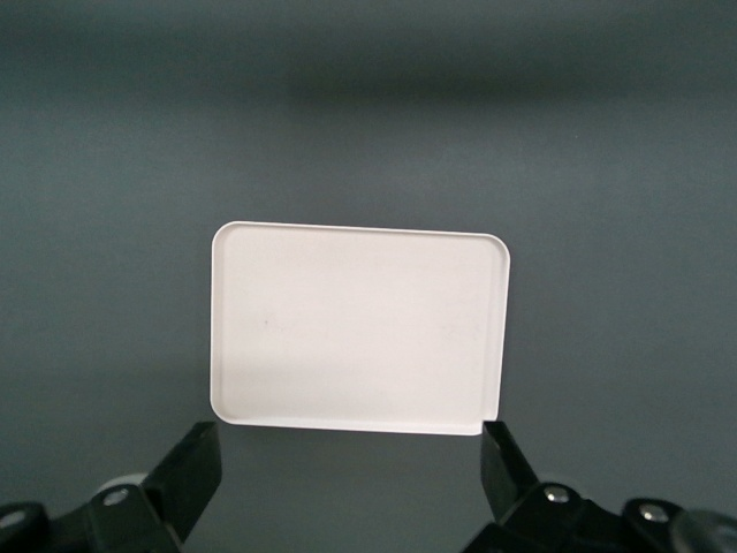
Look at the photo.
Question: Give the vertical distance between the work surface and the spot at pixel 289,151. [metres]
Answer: It's 0.000 m up.

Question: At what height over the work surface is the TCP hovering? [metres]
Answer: The drop is 0.420 m.

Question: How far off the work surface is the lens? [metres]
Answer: The camera is at 0.568 m.

